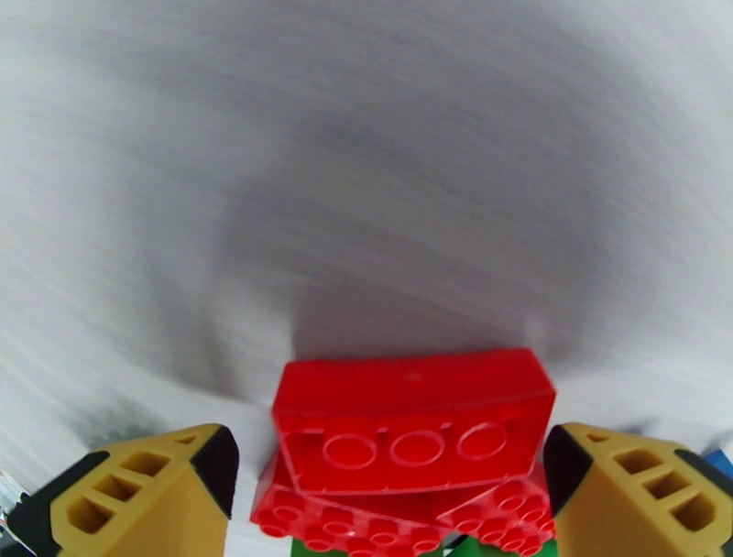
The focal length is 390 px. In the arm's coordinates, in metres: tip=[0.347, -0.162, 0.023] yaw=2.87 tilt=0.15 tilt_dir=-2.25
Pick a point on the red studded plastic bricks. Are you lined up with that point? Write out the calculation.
Red studded plastic bricks: at (413, 412)
Going straight down, the gripper lands at: (389, 458)
Offset right in the picture ≈ 0.003 m
Offset up in the picture ≈ 0.022 m
Picture right, in the arm's axes = (cos(yaw), sin(yaw)) = (cos(2.87), sin(2.87)) = (-0.963, 0.268)
Picture up, in the arm's axes = (-sin(yaw), cos(yaw)) = (-0.268, -0.963)
Move = offset right × picture right + offset up × picture up = 0.003 × (-0.963, 0.268) + 0.022 × (-0.268, -0.963) = (-0.009, -0.020) m
Goal = tip + move = (0.347, -0.162) + (-0.009, -0.020) = (0.338, -0.182) m
Length of the move = √((-0.009)² + (-0.020)²) = 0.022 m
Lined up (within 0.02 m)? 0.022 ≥ 0.02, so no
